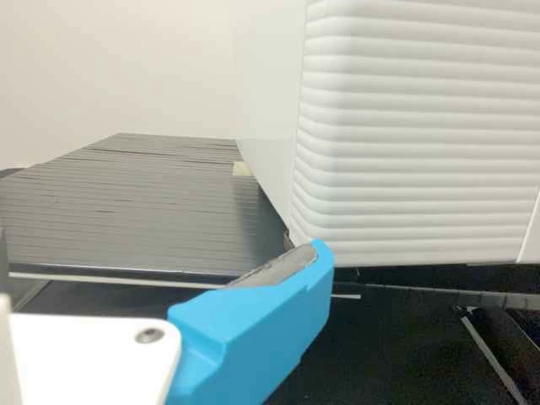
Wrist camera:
How far away from the viewer does the spot at pixel [521, 140] sit, in meters? Answer in JSON.
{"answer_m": 0.199}
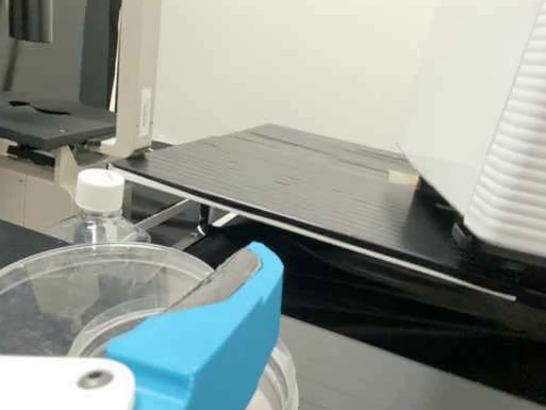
How far away from the viewer does the spot at pixel [543, 59] sit, in meters? Answer in JSON.
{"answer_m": 0.307}
